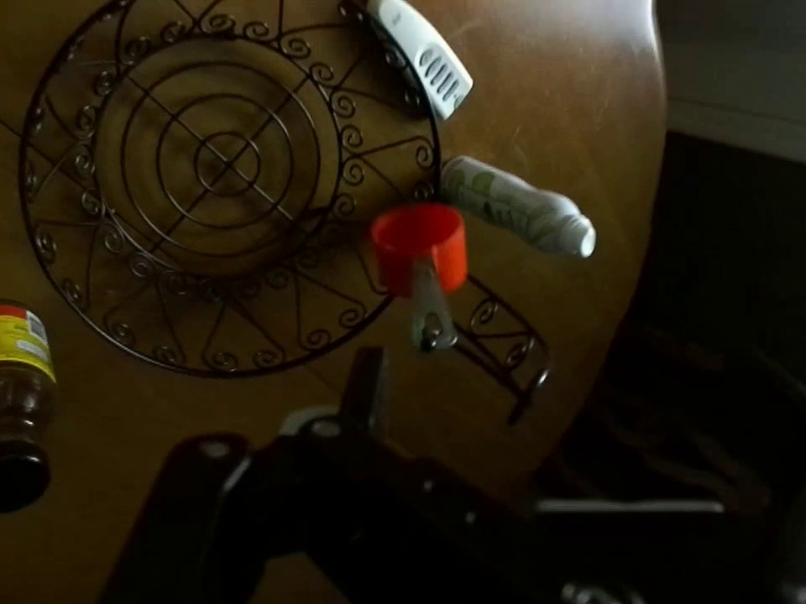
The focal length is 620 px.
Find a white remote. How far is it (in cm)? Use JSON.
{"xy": [447, 80], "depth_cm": 59.2}
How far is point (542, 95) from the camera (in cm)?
69.5
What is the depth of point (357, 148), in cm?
58.5
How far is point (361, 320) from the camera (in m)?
0.562
